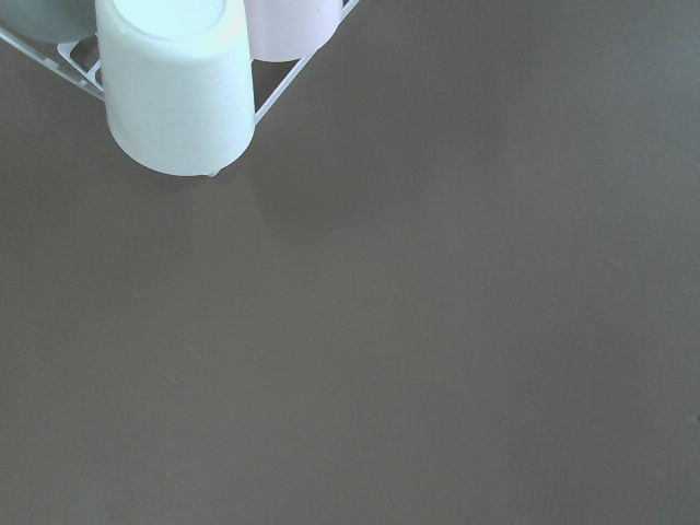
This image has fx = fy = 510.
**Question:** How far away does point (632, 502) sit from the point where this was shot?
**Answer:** I'd estimate 382 millimetres.

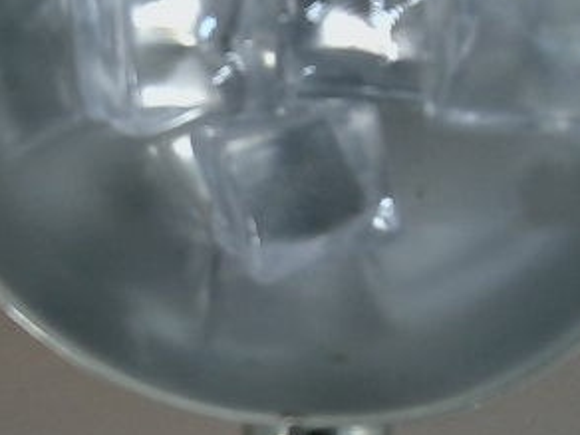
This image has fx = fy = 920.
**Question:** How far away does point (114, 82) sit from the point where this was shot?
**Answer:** I'd estimate 109 millimetres.

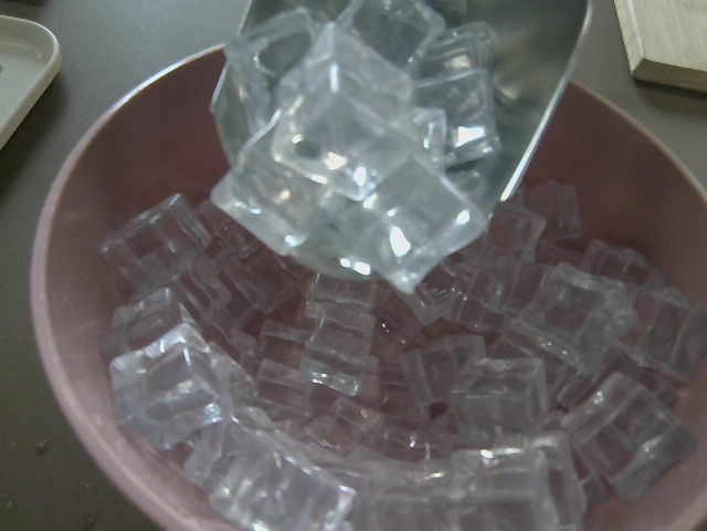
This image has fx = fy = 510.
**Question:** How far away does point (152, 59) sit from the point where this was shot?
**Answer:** I'd estimate 317 millimetres.

